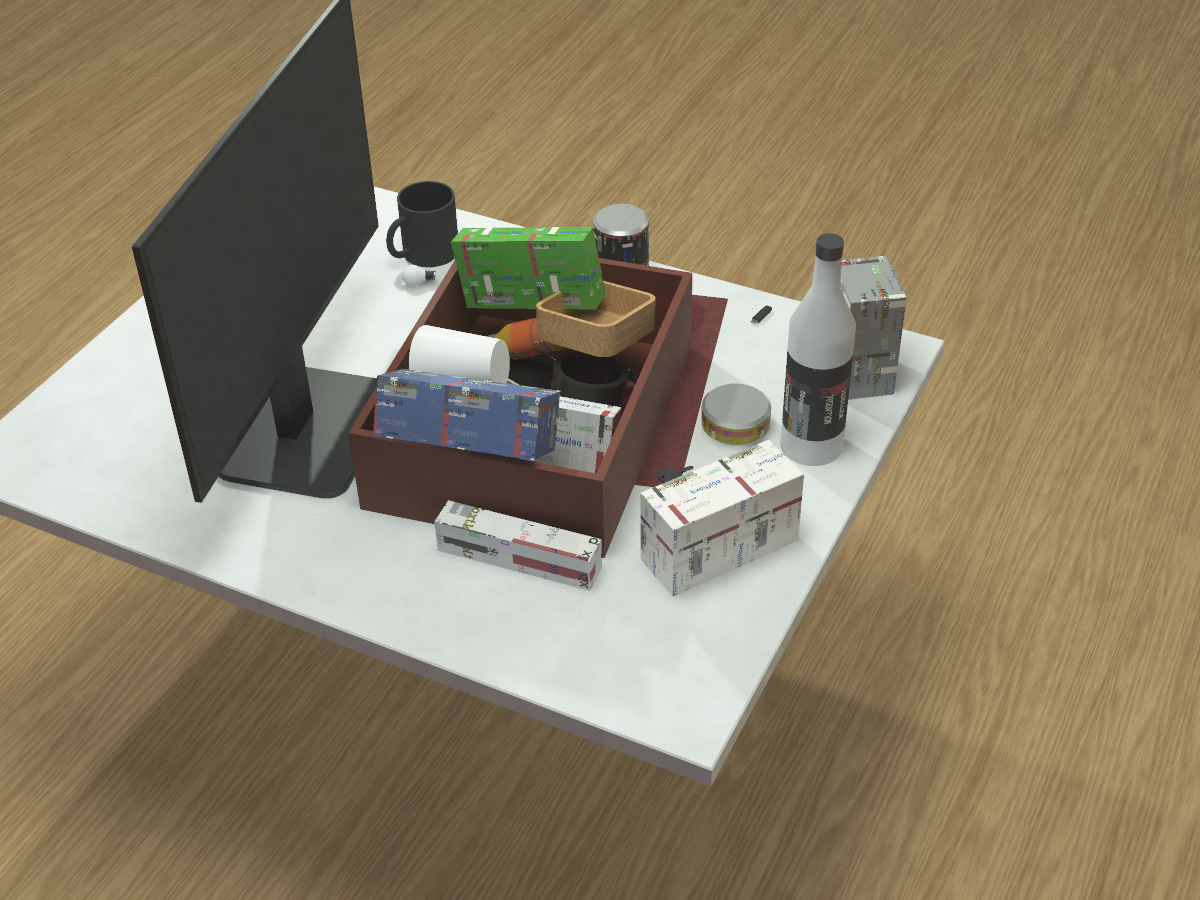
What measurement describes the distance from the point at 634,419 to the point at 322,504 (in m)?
0.39

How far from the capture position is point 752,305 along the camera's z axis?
7.359ft

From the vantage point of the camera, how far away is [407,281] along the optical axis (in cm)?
227.2

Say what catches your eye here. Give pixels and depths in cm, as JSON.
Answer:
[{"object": "box", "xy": [466, 413], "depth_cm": 183.8}, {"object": "can", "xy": [736, 414], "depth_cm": 202.2}]

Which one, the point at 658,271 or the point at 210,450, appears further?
the point at 658,271

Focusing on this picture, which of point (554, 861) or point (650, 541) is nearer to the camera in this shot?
point (650, 541)

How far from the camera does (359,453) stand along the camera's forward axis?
1.90 meters

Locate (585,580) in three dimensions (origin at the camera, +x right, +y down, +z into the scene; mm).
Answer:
(-16, 145, 1846)

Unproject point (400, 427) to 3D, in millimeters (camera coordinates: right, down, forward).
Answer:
(-224, -25, 1864)

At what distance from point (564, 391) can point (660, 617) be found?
0.34m

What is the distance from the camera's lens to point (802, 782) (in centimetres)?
242.7

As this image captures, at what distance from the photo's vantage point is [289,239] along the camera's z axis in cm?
189.7

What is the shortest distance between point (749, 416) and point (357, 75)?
63.0cm

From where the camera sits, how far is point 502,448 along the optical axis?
1.83 metres

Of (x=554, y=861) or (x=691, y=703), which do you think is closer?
(x=691, y=703)

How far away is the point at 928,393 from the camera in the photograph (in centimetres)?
307.7

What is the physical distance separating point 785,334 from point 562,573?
532 mm

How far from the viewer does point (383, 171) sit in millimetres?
3675
